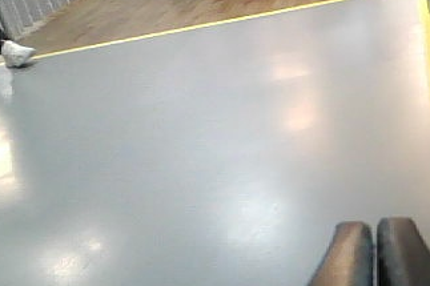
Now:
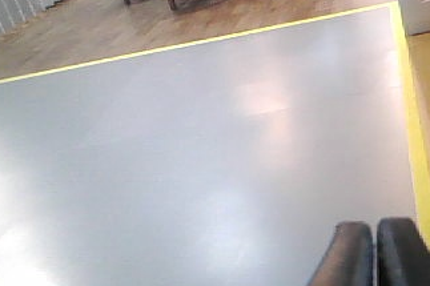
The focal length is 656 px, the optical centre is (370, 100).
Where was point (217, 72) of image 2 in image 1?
[257, 43]
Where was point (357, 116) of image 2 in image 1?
[384, 77]
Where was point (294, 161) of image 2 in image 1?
[329, 113]
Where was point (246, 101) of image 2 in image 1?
[285, 67]
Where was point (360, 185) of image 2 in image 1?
[387, 130]
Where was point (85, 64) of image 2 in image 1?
[135, 38]
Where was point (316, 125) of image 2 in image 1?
[348, 85]
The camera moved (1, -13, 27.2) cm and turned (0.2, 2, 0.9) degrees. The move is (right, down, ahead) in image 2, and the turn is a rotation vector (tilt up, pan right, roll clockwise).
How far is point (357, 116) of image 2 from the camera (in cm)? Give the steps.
In image 1: (384, 77)
Lens distortion: small
Without the rotation = (384, 77) rotated by (-0.2, -2, -0.9) degrees = (361, 79)
Disparity in y = 79 - 116 = -37 px
Pixels from centre = 79 - 100 = -21 px
Depth = (focal length × move down - pixels from centre × move ahead) / disparity = (656 × (-13) - (-21) × 27.2) / (-37) = (-8528 - (-571.2)) / (-37) = -7956.8 / (-37) = 215.0 cm
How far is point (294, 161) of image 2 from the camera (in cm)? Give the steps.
In image 1: (329, 113)
Lens distortion: small
Without the rotation = (329, 113) rotated by (-0.2, -2, -0.9) degrees = (306, 116)
Disparity in y = 116 - 161 = -45 px
Pixels from centre = 116 - 100 = 16 px
Depth = (focal length × move down - pixels from centre × move ahead) / disparity = (656 × (-13) - 16 × 27.2) / (-45) = (-8528 - 435.2) / (-45) = -8963.2 / (-45) = 199.2 cm
